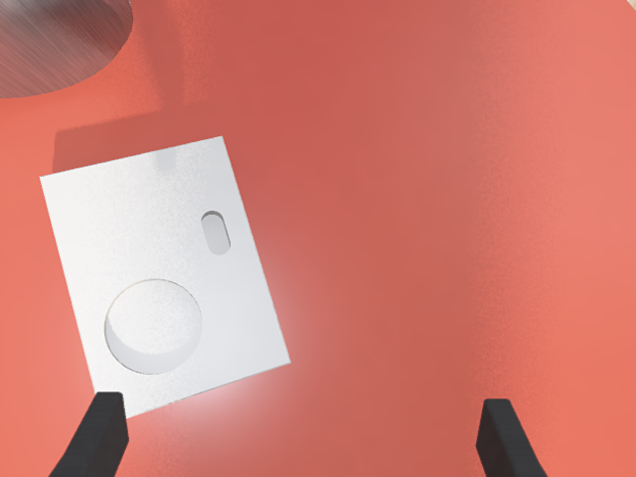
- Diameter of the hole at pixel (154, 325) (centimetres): 3
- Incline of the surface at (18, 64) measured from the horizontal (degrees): 90
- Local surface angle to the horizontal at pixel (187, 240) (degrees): 0
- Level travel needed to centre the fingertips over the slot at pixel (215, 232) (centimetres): 6
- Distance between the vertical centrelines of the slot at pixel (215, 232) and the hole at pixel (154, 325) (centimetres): 4
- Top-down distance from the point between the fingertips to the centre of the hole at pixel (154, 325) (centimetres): 4
